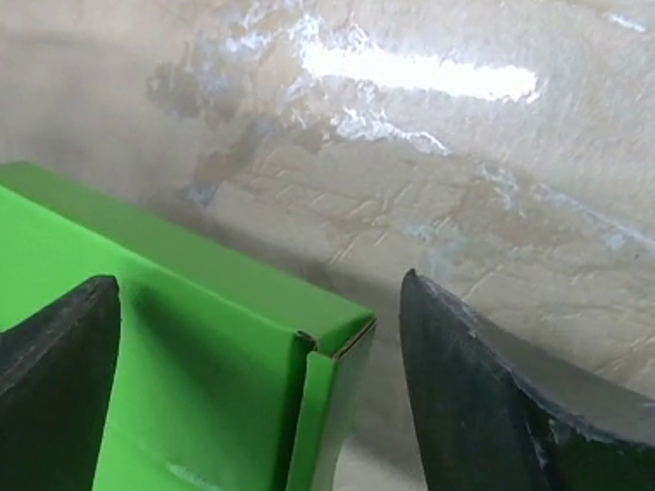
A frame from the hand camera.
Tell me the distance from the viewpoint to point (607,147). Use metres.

0.210 metres

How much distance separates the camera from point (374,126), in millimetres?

250 millimetres

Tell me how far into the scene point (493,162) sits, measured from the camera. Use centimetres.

22.8 centimetres

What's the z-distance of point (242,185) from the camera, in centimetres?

28.3 centimetres

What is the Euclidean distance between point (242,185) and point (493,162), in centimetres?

10.6 centimetres

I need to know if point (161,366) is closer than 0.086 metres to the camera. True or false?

False

